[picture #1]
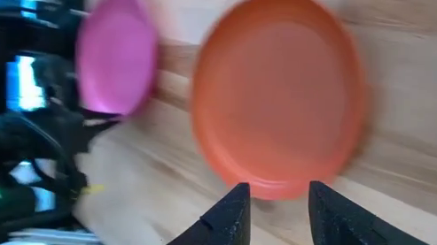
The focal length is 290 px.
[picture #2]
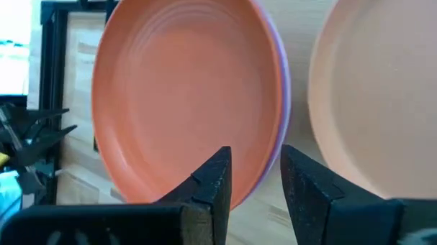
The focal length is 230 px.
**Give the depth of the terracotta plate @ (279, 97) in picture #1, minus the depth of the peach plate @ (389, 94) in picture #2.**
14.9cm

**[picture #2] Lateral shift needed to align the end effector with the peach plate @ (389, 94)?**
8.6cm to the right

